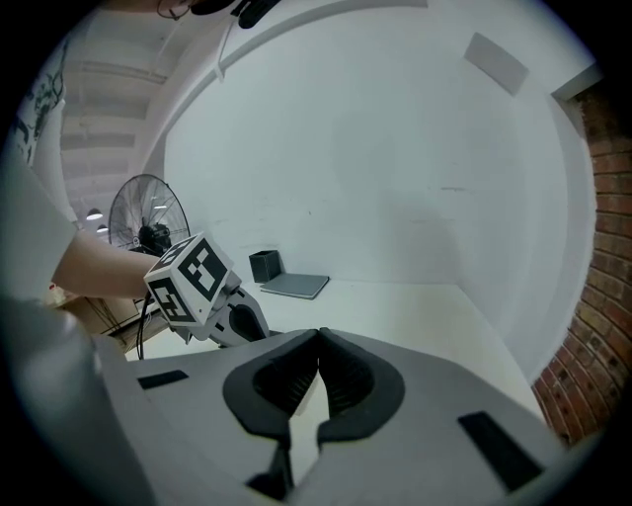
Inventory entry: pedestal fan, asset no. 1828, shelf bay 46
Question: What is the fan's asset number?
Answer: 1828

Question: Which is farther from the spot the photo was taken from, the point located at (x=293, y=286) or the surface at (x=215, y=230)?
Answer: the surface at (x=215, y=230)

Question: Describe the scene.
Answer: A wide-angle view looks past a grey gripper with black fingers toward a white table against a white wall. A dark box and a flat grey object sit on the table, and a person's arm is at the left near a second device with a marker cube. A black fan stands in the background and a brick wall is on the right.

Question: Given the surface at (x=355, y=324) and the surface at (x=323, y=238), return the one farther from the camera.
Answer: the surface at (x=323, y=238)

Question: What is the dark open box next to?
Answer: A flat grey rectangular object

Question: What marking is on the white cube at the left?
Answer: Black-and-white square marker patterns

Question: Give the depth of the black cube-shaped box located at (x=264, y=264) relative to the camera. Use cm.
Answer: 57.6 centimeters

